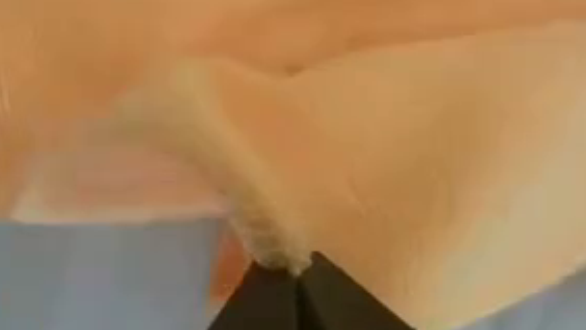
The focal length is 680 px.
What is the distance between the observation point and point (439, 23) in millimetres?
203

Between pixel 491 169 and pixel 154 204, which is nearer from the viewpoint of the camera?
pixel 154 204

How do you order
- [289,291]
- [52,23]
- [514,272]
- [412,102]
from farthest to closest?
1. [514,272]
2. [412,102]
3. [52,23]
4. [289,291]

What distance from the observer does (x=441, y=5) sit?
0.20 meters

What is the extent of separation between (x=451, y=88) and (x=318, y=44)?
0.04 metres

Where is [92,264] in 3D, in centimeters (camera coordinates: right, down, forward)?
(-5.5, 2.7, 17.8)

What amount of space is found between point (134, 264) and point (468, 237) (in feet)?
0.32

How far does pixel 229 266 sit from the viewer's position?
7.83 inches

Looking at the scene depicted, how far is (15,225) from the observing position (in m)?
0.17

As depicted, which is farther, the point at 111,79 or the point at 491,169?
the point at 491,169

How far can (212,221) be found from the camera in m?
0.19

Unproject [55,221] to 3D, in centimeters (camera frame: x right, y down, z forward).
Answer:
(-6.2, 1.5, 16.9)

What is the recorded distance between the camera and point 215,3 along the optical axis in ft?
0.57

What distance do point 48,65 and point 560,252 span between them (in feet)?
0.56

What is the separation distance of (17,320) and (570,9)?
189mm

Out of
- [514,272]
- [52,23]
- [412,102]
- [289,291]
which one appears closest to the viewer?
[289,291]

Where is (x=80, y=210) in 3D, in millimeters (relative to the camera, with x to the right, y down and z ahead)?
(-55, 12, 169)

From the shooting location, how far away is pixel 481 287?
8.47 inches

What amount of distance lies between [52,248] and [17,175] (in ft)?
0.08

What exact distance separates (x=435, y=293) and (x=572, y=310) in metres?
0.10

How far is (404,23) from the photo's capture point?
0.20 m

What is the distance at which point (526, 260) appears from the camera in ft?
0.74

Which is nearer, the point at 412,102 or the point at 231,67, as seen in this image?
the point at 231,67
